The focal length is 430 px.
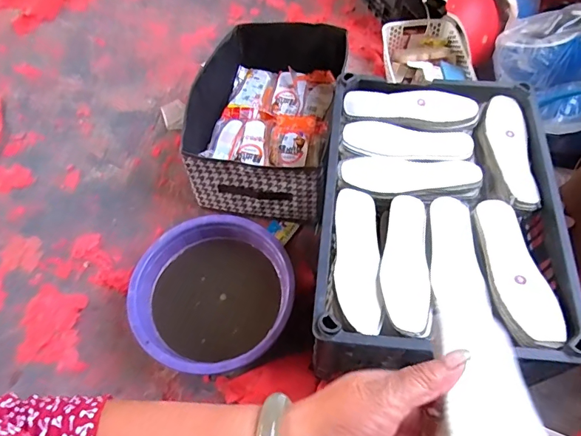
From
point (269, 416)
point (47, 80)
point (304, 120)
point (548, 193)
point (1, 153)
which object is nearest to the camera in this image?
point (269, 416)

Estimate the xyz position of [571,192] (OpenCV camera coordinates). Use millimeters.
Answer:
(586, -53, 901)

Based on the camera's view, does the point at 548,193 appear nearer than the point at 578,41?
Yes

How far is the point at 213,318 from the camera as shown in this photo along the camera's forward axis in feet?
2.62

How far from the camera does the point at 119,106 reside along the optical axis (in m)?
1.17

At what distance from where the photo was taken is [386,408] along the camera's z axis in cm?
24.6

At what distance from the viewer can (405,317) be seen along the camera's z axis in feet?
1.89

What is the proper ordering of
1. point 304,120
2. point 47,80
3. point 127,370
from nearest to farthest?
point 127,370 < point 304,120 < point 47,80

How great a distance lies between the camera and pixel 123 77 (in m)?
1.22

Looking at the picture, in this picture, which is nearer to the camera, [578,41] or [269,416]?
[269,416]

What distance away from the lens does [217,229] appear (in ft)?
2.81

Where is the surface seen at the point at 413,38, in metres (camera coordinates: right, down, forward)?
(0.343, -0.502, 1.206)

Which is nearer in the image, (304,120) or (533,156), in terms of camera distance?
(533,156)

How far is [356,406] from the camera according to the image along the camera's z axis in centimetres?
25.1

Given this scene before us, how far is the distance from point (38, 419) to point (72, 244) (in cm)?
75.0

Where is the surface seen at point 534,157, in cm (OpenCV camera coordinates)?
(39.7, -9.8, 70.2)

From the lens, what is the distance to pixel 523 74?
33.77 inches

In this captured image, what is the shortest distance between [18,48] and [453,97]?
1265 mm

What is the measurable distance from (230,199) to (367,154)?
325 mm

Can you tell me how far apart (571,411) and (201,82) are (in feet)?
3.11

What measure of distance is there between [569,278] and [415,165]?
0.28 meters

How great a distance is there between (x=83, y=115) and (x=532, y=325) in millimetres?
1130

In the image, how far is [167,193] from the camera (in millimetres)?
1023
